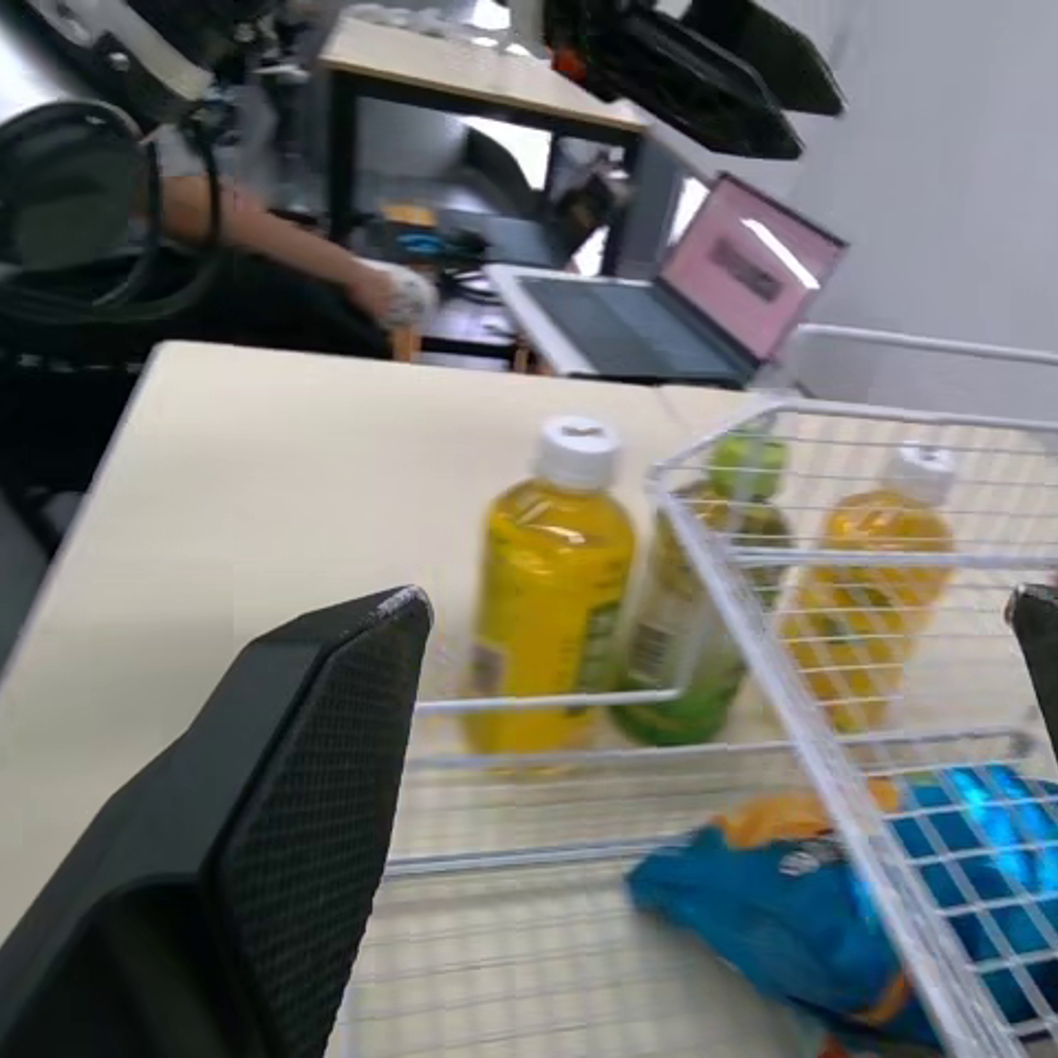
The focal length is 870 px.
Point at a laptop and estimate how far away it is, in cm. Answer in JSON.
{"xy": [679, 287], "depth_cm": 129.7}
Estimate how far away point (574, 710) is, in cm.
39.4
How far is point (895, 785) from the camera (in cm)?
30.0
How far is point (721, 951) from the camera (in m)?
0.322
